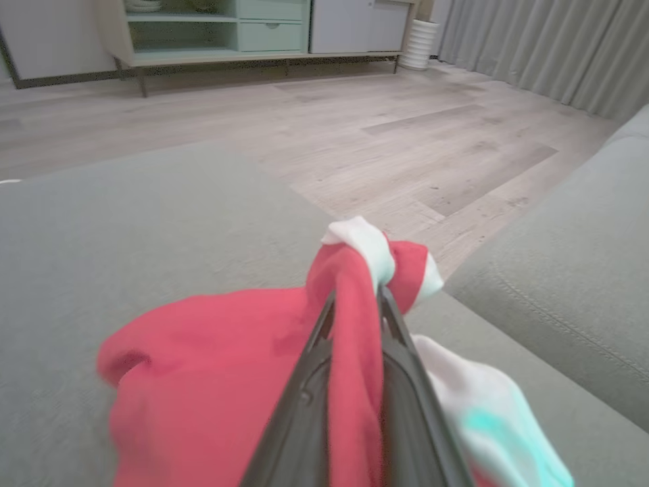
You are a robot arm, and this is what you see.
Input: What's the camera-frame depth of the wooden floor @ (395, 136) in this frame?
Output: The depth of the wooden floor @ (395, 136) is 1.697m.
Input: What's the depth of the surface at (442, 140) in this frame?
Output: The depth of the surface at (442, 140) is 1.736m.
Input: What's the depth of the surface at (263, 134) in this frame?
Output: The depth of the surface at (263, 134) is 1.555m.
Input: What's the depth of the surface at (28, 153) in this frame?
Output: The depth of the surface at (28, 153) is 1.238m.
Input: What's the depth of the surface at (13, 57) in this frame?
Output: The depth of the surface at (13, 57) is 1.634m.
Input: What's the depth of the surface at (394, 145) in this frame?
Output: The depth of the surface at (394, 145) is 1.610m.
